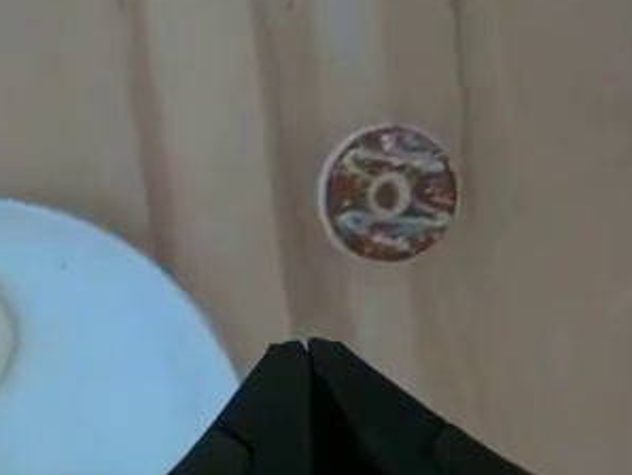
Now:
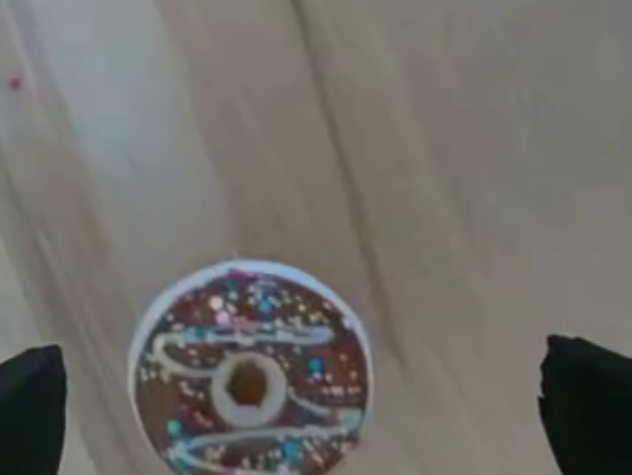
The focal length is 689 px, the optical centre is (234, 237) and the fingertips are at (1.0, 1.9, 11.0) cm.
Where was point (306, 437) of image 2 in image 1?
[417, 224]
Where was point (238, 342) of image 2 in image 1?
[392, 162]
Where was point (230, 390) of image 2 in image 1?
[376, 194]
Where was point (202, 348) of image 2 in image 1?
[373, 161]
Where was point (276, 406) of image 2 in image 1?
[403, 205]
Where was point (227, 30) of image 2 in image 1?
out of view
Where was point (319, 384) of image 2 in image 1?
[430, 195]
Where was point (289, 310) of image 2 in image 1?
[422, 149]
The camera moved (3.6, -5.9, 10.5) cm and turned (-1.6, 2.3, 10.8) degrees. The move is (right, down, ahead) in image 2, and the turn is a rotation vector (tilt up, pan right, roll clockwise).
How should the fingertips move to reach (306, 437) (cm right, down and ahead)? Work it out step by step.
Match in image 1: (417, 224)
Lens distortion: small
With the camera's turn undone = (417, 224) rotated by (1.6, -2.3, -10.8) degrees = (381, 174)
Shift in y = 174 - 437 = -263 px
Pixels from centre = 174 - 237 = -63 px
Depth = (focal length * move down - pixels from centre * move ahead) / shift = (689 * (-5.9) - (-63) * 10.5) / (-263) = (-4065.1 - (-661.5)) / (-263) = -3403.6 / (-263) = 12.9 cm
Right of the camera = (x - centre x) * depth / focal length = (306 - 234) * 12.9 / 689 = 1.3 cm
Down from the camera = (y - centre y) * depth / focal length = (437 - 237) * 12.9 / 689 = 3.7 cm
From the fingertips = (right, down, depth) - fingertips = (1.3, 3.7, 12.9) - (1.0, 1.9, 11.0) = (0.3, 1.8, 1.9) cm
Would the fingertips close on that exact spot? no
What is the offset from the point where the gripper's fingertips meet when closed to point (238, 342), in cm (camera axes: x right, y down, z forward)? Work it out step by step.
Match in image 1: (392, 162)
Lens distortion: small
With the camera's turn undone = (392, 162) rotated by (1.6, -2.3, -10.8) degrees = (345, 118)
Shift in y = 118 - 342 = -224 px
Pixels from centre = 118 - 237 = -119 px
Depth = (focal length * move down - pixels from centre * move ahead) / shift = (689 * (-5.9) - (-119) * 10.5) / (-224) = (-4065.1 - (-1249.5)) / (-224) = -2815.6 / (-224) = 12.6 cm
Right of the camera = (x - centre x) * depth / focal length = (238 - 234) * 12.6 / 689 = 0.1 cm
Down from the camera = (y - centre y) * depth / focal length = (342 - 237) * 12.6 / 689 = 1.9 cm
From the fingertips = (right, down, depth) - fingertips = (0.1, 1.9, 12.6) - (1.0, 1.9, 11.0) = (-0.9, 0.0, 1.6) cm
Would the fingertips close on that exact spot? no
